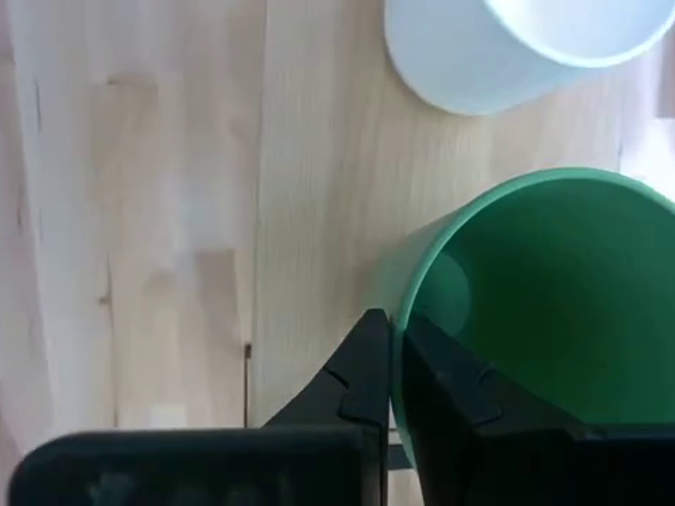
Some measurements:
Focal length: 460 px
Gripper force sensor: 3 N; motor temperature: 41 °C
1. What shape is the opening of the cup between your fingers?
Its opening is round.
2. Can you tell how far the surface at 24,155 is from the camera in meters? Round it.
Roughly 0.32 m.
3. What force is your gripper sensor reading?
The gripper force sensor reads 3 N.
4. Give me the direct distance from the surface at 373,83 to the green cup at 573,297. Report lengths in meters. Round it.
Roughly 0.14 m.
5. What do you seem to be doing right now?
Grasping a cup by its rim
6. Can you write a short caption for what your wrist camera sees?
A black gripper holds the rim of a cup on a pale wooden surface, with another cup nearby.
